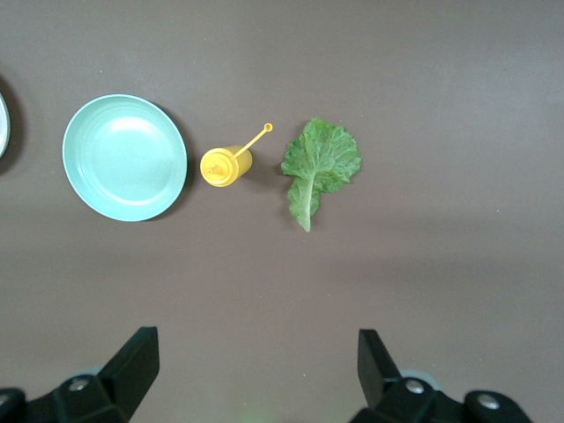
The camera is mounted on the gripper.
For a two-finger grasp, how wide is the mint-green plate at column 124, row 156? 19.8 cm
Which object, the yellow squeeze bottle at column 226, row 165 or the green lettuce leaf at column 317, row 168, has more distance to the camera? the green lettuce leaf
